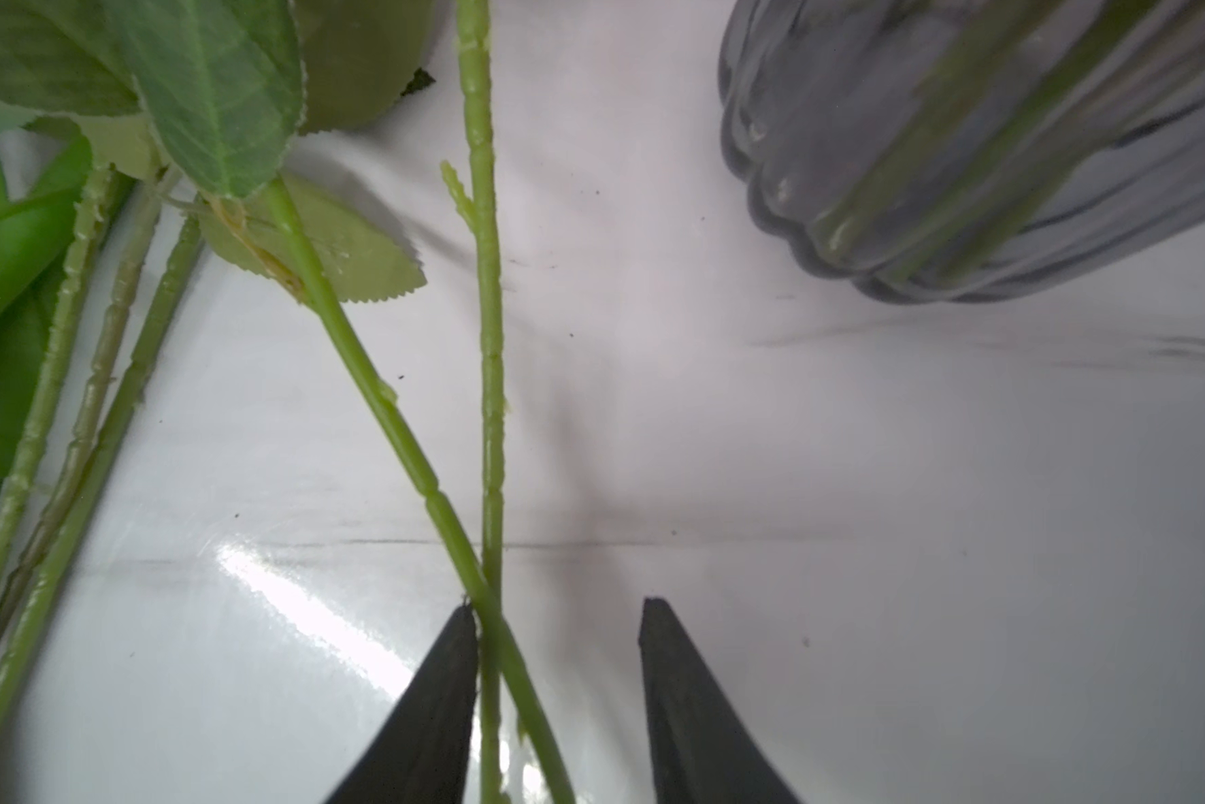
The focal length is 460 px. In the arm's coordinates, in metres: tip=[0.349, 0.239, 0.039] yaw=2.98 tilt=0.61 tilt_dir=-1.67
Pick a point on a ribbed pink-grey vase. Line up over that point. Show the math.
Ribbed pink-grey vase: at (976, 143)
Where the gripper would land: (562, 598)
Gap right in the picture ≈ 0.064 m
Gap up in the picture ≈ 0.079 m
Picture right, in the arm's axes = (cos(yaw), sin(yaw)) = (cos(2.98), sin(2.98)) = (-0.987, 0.161)
Picture up, in the arm's axes = (-sin(yaw), cos(yaw)) = (-0.161, -0.987)
Move = gap right × picture right + gap up × picture up = 0.064 × (-0.987, 0.161) + 0.079 × (-0.161, -0.987) = (-0.076, -0.068) m
Goal = tip + move = (0.349, 0.239) + (-0.076, -0.068) = (0.273, 0.171) m
Distance to move = √((-0.076)² + (-0.068)²) = 0.102 m
Already lined up (within 0.02 m)? 0.102 ≥ 0.02, so no
